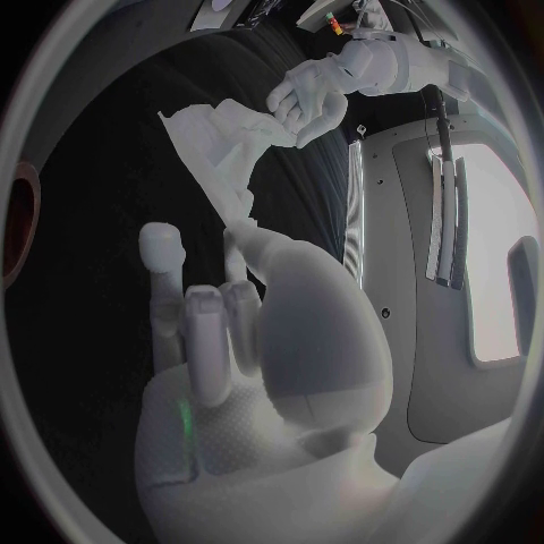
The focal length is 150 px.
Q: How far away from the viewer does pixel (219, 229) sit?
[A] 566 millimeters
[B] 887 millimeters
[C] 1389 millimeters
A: [A]
